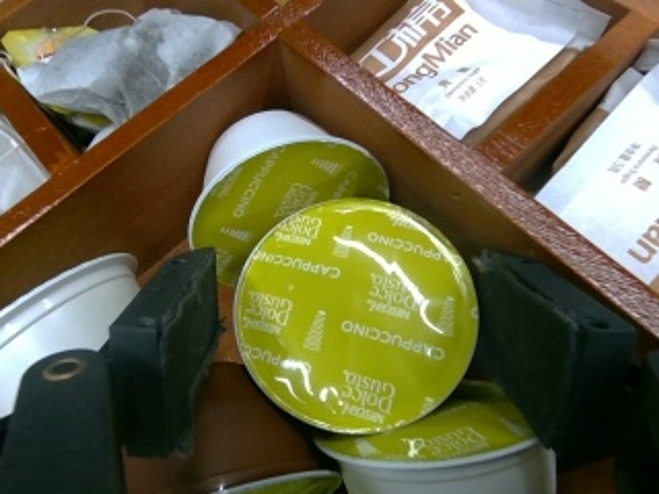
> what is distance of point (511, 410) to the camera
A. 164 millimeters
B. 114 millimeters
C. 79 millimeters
C
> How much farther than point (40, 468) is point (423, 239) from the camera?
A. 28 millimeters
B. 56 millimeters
B
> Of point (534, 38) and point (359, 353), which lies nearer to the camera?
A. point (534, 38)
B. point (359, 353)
B
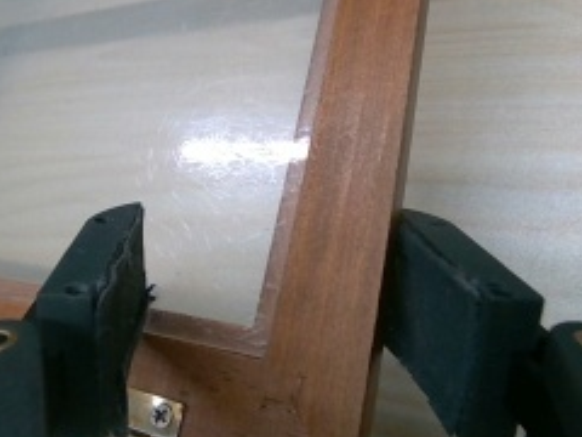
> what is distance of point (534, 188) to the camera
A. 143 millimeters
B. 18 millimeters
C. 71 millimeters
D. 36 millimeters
A
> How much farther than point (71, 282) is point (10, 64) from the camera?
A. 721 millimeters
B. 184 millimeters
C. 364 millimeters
B
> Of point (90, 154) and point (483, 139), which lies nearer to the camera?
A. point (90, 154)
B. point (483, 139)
B
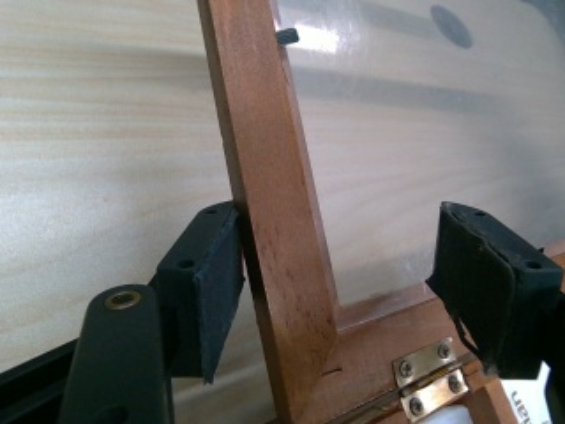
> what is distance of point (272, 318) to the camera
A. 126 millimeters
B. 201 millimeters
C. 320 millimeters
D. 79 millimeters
D
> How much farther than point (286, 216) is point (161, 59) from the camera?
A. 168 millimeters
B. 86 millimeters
B
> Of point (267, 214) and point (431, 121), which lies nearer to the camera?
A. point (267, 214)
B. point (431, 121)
A
